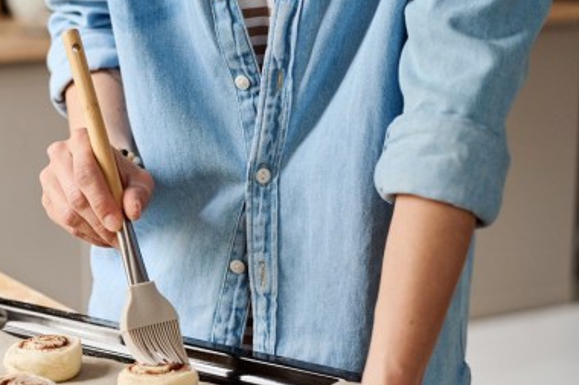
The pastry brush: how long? around 0.8 feet
